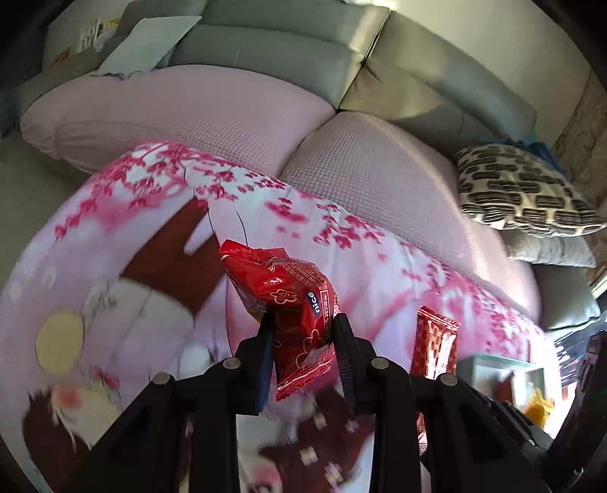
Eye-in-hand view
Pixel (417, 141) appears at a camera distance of 23.8in.
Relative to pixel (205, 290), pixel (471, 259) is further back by 6.7in.
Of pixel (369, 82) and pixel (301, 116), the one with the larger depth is pixel (369, 82).
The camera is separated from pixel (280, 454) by 5.1in.
